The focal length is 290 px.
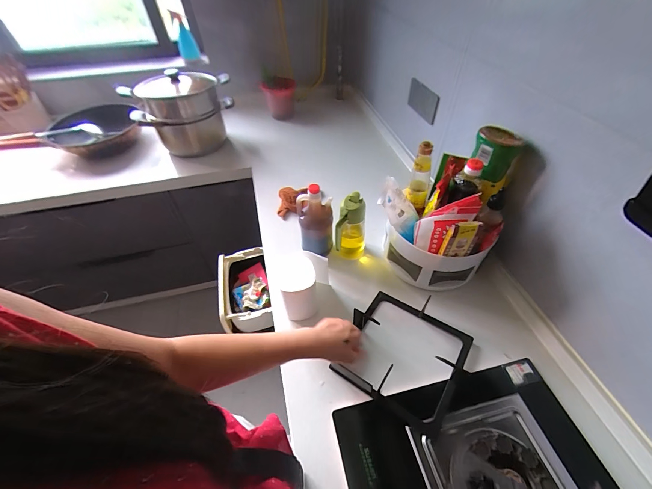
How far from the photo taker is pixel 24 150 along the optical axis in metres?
1.015

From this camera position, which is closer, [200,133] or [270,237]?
[270,237]

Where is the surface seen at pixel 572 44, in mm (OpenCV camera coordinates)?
(849, -686, 1003)

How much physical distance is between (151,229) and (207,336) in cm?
91.4

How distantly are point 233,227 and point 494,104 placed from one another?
1.168 meters

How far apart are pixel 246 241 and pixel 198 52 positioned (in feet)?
2.361

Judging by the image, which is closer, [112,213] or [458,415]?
[458,415]

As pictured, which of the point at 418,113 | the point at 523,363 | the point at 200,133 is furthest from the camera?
the point at 418,113

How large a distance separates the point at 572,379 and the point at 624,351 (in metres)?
0.108

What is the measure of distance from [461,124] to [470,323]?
35.35 inches

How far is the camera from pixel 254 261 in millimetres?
972

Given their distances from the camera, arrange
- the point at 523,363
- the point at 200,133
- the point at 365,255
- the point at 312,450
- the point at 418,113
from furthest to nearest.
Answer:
the point at 418,113, the point at 200,133, the point at 365,255, the point at 523,363, the point at 312,450

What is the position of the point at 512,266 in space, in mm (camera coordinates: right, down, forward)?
(493, 58, 773)

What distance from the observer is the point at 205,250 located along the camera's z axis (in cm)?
130.2

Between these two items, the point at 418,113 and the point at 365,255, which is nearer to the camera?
the point at 365,255

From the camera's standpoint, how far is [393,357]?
631 millimetres

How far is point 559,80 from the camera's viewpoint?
1.083 metres

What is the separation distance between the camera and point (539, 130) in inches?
48.58

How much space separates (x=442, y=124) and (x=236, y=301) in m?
1.000

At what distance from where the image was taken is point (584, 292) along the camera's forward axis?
1.999 feet

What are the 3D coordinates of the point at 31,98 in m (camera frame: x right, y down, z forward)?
(-1.092, -0.539, 1.081)

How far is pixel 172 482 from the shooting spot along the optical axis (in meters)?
0.193

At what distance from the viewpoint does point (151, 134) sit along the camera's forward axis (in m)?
1.117
